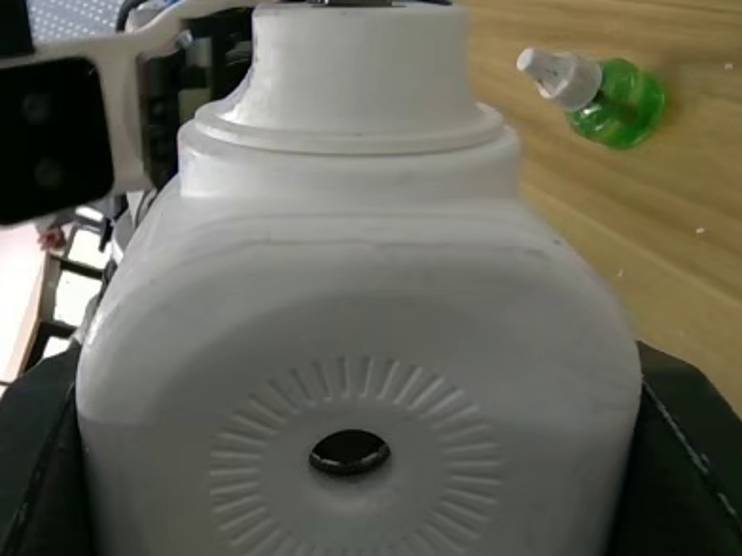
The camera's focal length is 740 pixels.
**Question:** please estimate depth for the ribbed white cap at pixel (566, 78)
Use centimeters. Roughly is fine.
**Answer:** 39 cm.

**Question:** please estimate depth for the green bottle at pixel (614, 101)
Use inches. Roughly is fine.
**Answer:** 16 in.

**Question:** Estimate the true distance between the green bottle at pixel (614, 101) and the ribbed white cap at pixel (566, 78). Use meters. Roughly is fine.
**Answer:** 0.03 m.

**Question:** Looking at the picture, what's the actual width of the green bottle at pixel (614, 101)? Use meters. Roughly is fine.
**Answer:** 0.04 m.

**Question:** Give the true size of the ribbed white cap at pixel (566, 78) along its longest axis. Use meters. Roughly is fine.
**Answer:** 0.05 m.

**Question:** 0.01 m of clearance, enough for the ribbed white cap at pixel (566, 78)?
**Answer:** Nope.

